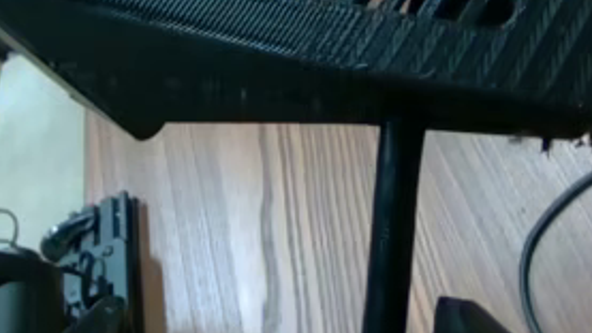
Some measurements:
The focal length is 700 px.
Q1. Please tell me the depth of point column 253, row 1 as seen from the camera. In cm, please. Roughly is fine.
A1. 9 centimetres

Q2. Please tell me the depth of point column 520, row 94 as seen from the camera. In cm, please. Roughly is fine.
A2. 9 centimetres

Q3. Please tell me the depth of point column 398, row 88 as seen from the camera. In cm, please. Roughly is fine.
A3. 9 centimetres

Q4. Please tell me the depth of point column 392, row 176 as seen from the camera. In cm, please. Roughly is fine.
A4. 10 centimetres

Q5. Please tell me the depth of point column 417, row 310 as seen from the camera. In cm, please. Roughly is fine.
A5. 47 centimetres

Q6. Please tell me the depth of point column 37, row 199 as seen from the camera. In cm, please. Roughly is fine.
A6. 171 centimetres

